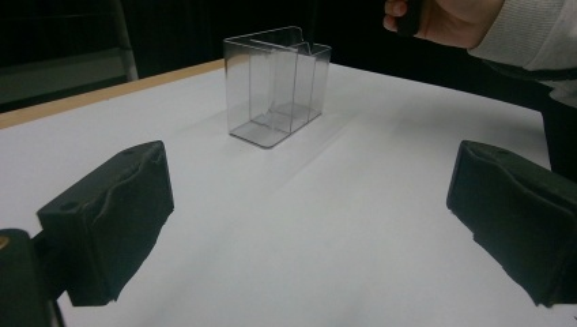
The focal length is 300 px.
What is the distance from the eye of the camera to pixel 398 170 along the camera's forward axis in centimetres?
30.2

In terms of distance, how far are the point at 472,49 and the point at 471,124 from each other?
0.387 feet

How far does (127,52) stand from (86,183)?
199.7 centimetres

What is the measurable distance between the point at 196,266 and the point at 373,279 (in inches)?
4.56

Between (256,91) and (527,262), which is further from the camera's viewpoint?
(256,91)

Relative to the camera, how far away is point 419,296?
0.185 metres

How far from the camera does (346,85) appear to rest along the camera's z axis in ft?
1.678

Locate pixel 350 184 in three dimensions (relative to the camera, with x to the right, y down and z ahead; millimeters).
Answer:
(58, 19, 276)

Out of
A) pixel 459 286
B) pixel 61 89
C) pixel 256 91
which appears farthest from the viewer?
pixel 61 89

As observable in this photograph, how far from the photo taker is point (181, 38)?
97.83 inches

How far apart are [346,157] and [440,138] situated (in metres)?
0.140

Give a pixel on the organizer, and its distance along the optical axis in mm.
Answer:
(275,85), 283 mm

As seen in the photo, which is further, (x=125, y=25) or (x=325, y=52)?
(x=125, y=25)

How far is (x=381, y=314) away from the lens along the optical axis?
17.4cm

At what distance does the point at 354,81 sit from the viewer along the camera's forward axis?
0.534 m

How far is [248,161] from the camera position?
29.8cm

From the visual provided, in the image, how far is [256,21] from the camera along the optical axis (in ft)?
4.215

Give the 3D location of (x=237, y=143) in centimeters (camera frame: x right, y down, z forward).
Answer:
(-5.6, -2.2, 32.6)
